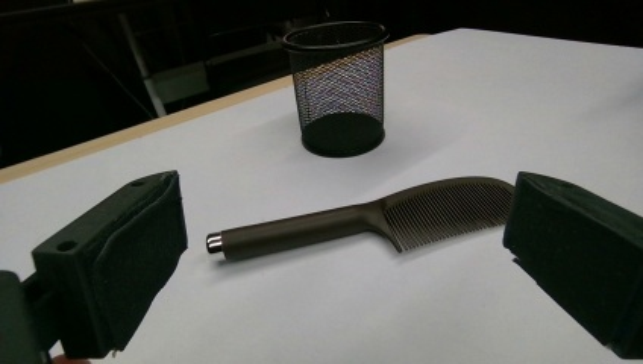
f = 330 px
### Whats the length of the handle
Somewhere around 0.103 m.

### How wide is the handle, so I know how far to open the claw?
About 0.019 m, judging by the image.

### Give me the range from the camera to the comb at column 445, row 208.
The camera is 0.225 m from the comb at column 445, row 208.

